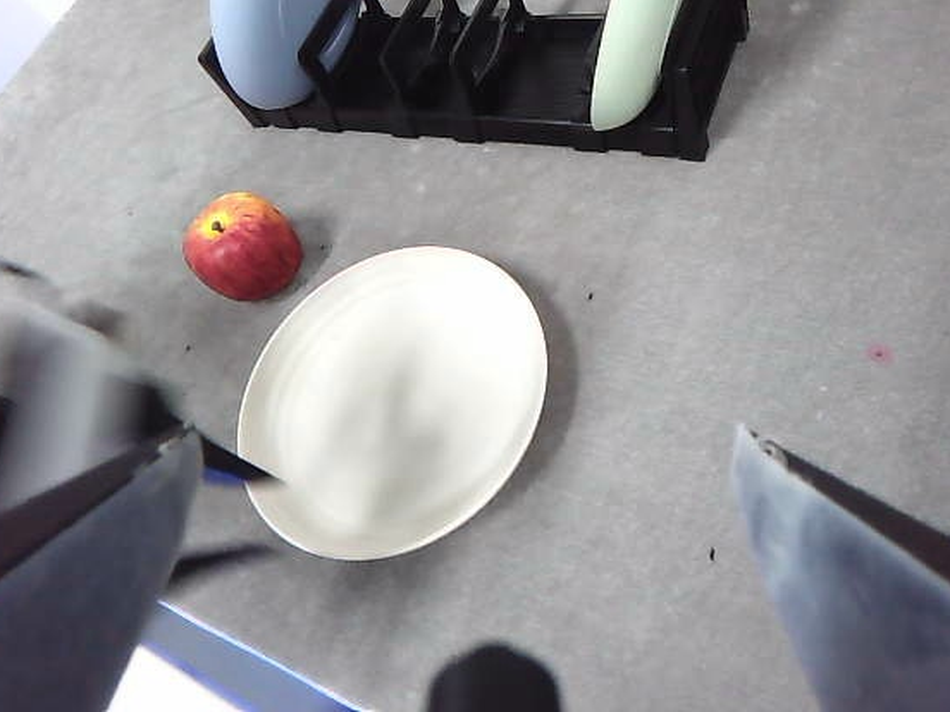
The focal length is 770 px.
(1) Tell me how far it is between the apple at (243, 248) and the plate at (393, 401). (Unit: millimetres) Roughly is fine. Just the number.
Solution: 150
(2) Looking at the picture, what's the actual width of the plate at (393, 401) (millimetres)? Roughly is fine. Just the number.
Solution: 200
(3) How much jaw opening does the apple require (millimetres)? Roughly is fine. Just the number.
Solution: 77
